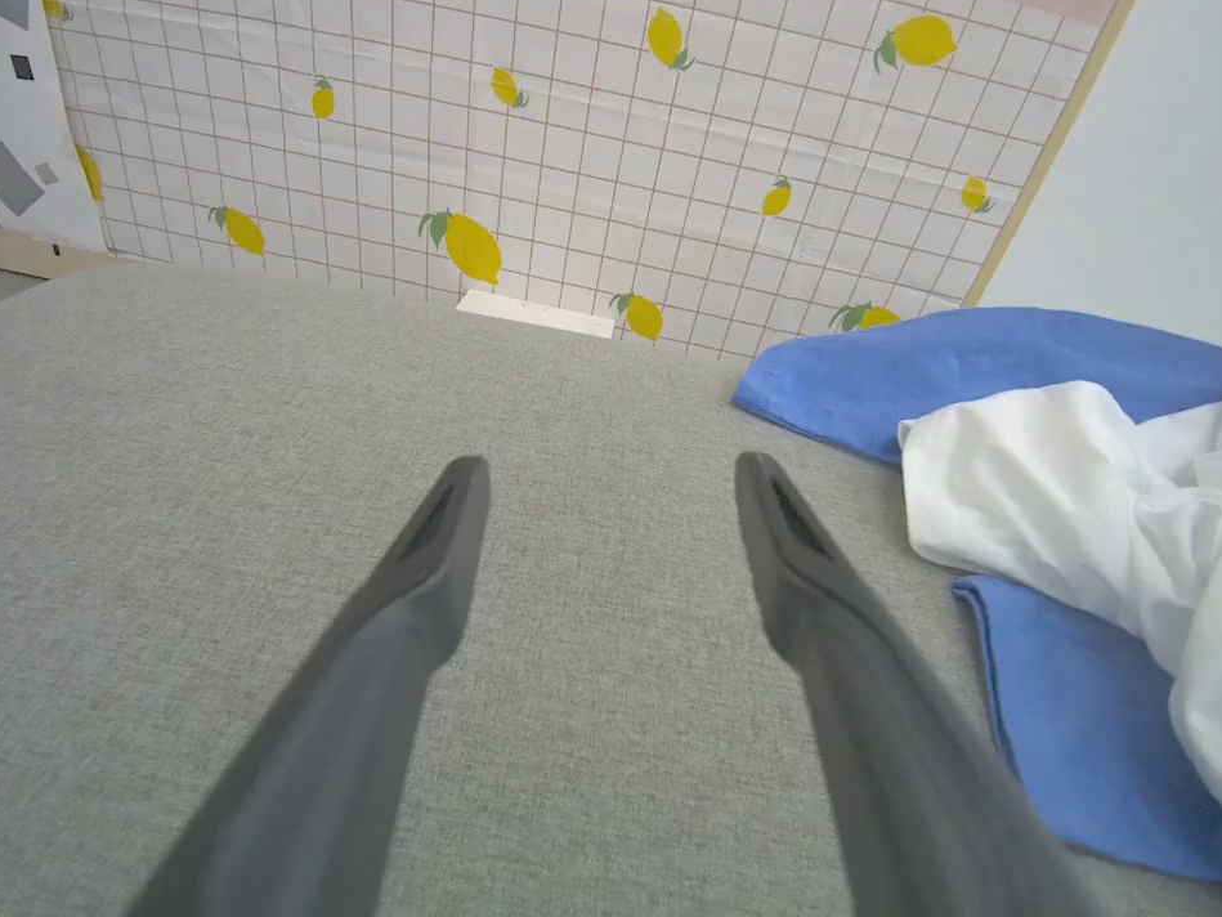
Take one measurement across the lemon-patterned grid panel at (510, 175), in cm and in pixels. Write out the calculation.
Physical span ≈ 127.8 cm
Edge pixels: (102, 175), (1044, 175)
Span in the image = 1044 − 102 = 942 px
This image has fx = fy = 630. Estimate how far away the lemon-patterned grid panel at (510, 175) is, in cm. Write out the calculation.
Depth = focal length × physical span / span in the image = 630 × 127.8 / 942 = 85.5 cm
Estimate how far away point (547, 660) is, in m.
0.201
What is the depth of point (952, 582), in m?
0.261
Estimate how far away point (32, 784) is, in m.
0.149
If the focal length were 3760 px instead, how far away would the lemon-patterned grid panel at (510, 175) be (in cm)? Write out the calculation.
Depth = focal length × physical span / span in the image = 3760 × 127.8 / 942 = 510.1 cm
